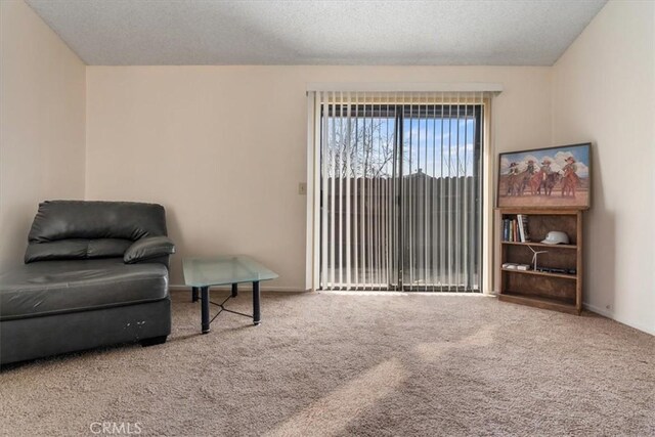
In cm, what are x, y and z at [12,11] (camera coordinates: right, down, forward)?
(-237, -156, 231)

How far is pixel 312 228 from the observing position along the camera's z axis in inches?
126

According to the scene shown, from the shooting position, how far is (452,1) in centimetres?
243

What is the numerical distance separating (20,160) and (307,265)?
253cm

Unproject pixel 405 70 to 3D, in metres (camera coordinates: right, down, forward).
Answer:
(0.81, -1.54, 3.19)

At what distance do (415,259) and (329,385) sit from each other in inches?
75.7

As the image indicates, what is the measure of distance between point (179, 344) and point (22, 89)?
2.37 meters

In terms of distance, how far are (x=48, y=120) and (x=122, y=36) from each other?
0.99m

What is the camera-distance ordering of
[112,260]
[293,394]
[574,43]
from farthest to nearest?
1. [574,43]
2. [112,260]
3. [293,394]

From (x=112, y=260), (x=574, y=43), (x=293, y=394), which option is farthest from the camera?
(x=574, y=43)

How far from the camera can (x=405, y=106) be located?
3170mm

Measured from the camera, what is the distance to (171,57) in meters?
3.07

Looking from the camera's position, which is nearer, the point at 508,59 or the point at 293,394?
the point at 293,394

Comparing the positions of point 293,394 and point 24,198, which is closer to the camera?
point 293,394

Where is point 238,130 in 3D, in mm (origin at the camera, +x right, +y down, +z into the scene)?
(-930, -925, 3225)

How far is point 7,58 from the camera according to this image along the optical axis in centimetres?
227

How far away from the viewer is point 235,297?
9.58 feet

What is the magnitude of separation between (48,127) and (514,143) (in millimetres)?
4405

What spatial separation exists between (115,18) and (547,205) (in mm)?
4036

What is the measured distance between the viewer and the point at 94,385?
1.49 m

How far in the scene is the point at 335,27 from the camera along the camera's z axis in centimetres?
267

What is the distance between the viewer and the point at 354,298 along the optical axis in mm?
2939
